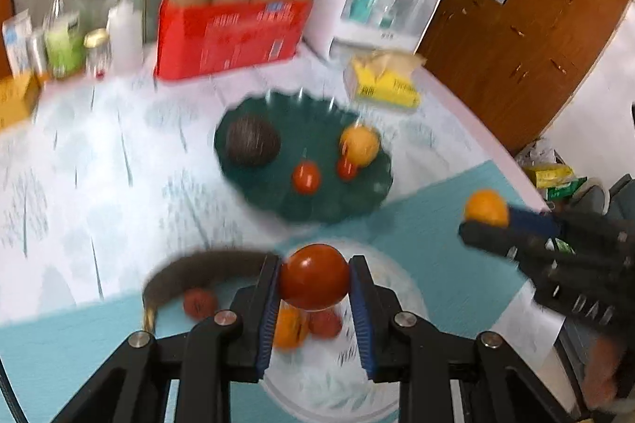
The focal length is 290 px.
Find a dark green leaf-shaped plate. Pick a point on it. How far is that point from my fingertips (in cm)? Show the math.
Where the fingertips would meet: at (309, 266), depth ≈ 13.1 cm
Dark green leaf-shaped plate: at (265, 184), depth ≈ 33.9 cm
Ahead = object depth - fingertip depth = 33.9 - 13.1 = 20.8 cm
Right of the fingertips ≈ -5.2 cm
Down from the fingertips ≈ -4.4 cm
Total distance = √(ahead² + right² + down²) = √(20.8² + (-5.2)² + (-4.4)²) = 21.9 cm
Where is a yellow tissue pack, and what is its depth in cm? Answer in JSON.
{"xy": [382, 86], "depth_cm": 48.0}
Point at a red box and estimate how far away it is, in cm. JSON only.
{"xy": [230, 34], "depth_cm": 39.7}
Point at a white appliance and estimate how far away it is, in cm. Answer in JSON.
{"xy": [385, 2], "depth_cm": 52.5}
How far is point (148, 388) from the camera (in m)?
0.053
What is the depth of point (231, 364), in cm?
6.5
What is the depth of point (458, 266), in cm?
34.9
